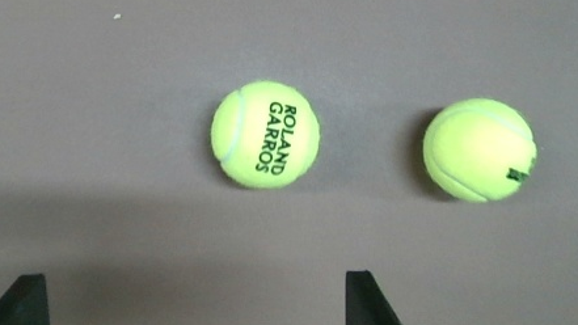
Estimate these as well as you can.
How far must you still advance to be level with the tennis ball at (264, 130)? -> The fingertips would draw even with the tennis ball at (264, 130) after a forward move of 141mm.
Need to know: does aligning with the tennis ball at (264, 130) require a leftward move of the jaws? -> no
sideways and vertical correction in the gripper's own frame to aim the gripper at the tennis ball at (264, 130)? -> To line the gripper up with the tennis ball at (264, 130) in its own frame, it should move 32mm right and 26mm up.
